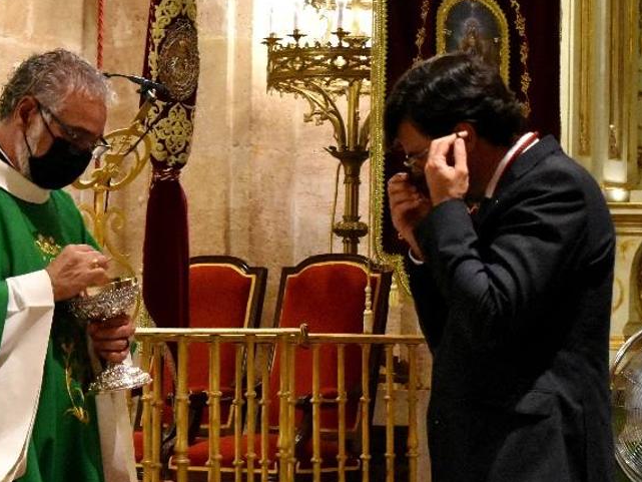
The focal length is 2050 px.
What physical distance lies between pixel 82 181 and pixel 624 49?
2.68 metres

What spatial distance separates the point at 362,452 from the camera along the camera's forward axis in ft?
25.7

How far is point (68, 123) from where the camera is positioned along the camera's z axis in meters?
4.91

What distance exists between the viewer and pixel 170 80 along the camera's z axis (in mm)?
7958

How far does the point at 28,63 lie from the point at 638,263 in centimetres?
508

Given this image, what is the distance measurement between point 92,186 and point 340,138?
95.1 inches

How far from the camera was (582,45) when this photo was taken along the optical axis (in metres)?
9.63

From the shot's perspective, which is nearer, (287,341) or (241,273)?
(287,341)

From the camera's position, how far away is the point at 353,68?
30.7 ft

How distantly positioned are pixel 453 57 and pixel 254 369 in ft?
13.1

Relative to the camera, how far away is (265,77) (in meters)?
10.0

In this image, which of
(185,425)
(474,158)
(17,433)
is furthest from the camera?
(185,425)

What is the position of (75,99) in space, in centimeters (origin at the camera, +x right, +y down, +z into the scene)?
(-59, -34, 491)

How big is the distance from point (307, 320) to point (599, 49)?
1.95 metres

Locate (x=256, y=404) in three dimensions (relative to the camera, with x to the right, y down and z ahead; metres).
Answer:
(-0.29, 0.74, 9.29)

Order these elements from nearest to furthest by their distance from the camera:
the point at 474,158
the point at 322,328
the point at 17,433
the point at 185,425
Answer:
1. the point at 474,158
2. the point at 17,433
3. the point at 185,425
4. the point at 322,328

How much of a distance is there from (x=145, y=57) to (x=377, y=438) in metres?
2.45

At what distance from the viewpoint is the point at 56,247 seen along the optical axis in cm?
515

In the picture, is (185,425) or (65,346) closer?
(65,346)

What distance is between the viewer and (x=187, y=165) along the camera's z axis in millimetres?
10136

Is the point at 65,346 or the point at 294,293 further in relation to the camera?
the point at 294,293

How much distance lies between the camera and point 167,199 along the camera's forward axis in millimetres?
7897

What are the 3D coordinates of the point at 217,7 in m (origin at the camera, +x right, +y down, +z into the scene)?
(-0.51, -1.14, 10.03)
